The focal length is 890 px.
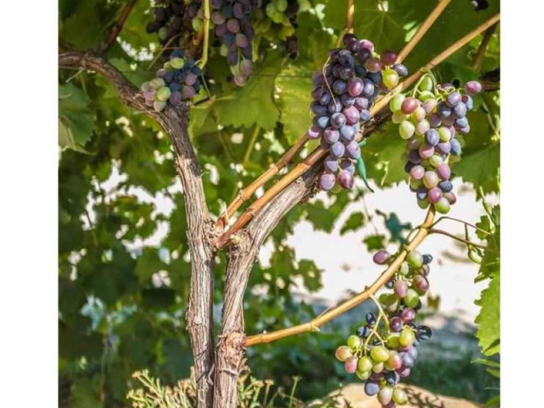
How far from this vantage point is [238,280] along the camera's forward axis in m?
0.85

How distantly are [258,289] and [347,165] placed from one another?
208cm

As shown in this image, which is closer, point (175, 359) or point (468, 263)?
point (175, 359)

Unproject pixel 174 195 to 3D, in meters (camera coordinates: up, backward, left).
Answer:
(0.02, -1.94, 0.21)

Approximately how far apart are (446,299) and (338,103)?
2.26 metres

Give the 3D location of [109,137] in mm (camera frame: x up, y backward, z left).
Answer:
(133, -1773, 325)

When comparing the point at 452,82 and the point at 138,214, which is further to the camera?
the point at 138,214

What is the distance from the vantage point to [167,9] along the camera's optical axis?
111 cm

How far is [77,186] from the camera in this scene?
171cm

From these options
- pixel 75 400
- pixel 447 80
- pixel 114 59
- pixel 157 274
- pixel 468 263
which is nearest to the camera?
pixel 447 80

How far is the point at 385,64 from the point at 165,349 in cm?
110

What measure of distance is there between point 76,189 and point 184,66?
828mm

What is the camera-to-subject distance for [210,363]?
89 centimetres

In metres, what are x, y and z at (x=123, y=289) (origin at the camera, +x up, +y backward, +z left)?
(-0.17, -1.81, 0.30)

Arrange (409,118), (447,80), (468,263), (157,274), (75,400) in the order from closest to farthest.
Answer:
(409,118), (447,80), (75,400), (157,274), (468,263)

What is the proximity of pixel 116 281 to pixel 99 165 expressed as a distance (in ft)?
0.79

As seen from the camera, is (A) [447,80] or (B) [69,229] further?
(B) [69,229]

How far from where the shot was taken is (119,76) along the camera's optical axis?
1.02m

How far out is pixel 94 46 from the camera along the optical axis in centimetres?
134

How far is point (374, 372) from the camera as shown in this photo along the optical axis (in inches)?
31.9

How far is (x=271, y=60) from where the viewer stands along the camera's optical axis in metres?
1.24

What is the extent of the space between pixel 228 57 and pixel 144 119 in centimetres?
63

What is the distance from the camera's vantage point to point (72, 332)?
5.82 feet
